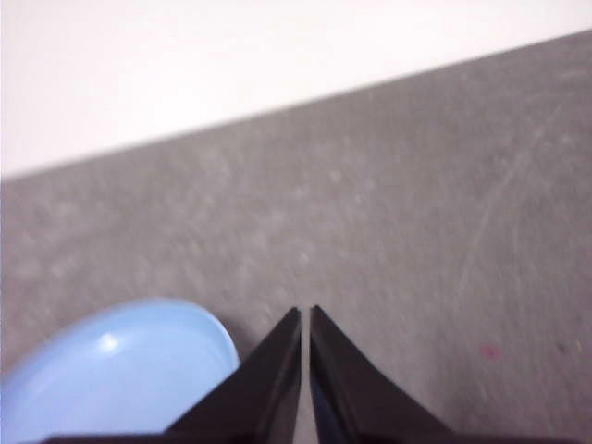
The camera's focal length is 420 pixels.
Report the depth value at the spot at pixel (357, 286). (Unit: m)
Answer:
It's 0.320 meters away.
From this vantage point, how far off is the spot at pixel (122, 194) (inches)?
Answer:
Somewhere near 23.5 inches.
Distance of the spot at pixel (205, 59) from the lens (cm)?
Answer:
Its depth is about 66.4 centimeters.
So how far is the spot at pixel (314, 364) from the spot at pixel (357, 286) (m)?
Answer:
Approximately 0.218 meters.
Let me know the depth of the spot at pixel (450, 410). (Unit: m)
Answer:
I'd estimate 0.226 meters.
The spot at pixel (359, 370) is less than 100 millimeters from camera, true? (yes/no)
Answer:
Yes.
